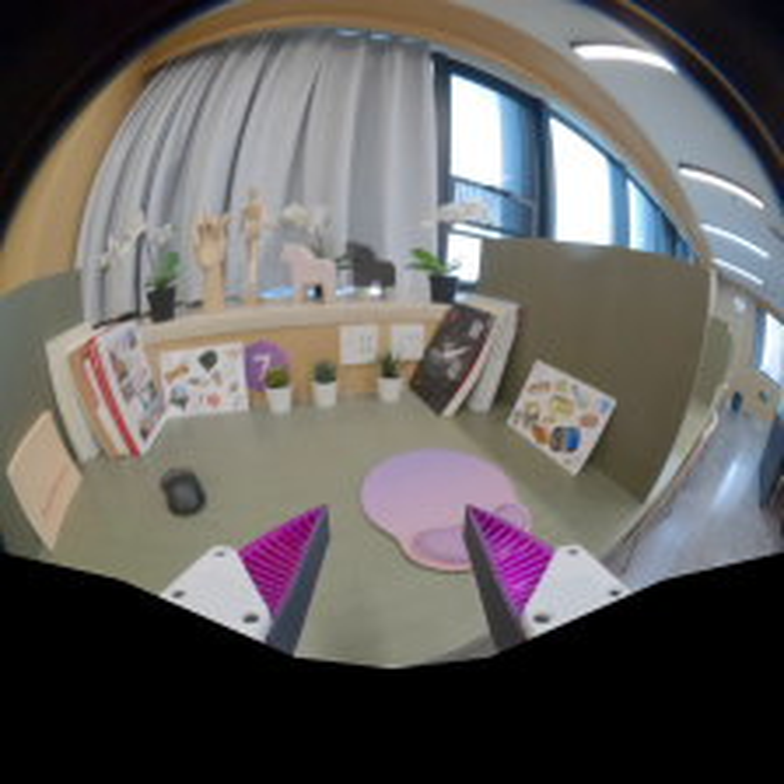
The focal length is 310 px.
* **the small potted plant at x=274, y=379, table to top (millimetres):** 89
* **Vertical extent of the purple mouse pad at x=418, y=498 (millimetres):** 18
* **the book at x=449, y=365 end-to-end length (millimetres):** 238
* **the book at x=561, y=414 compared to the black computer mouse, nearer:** black computer mouse
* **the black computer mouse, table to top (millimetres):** 41
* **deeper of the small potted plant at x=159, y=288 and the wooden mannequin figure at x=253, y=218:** wooden mannequin figure
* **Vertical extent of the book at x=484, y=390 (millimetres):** 238
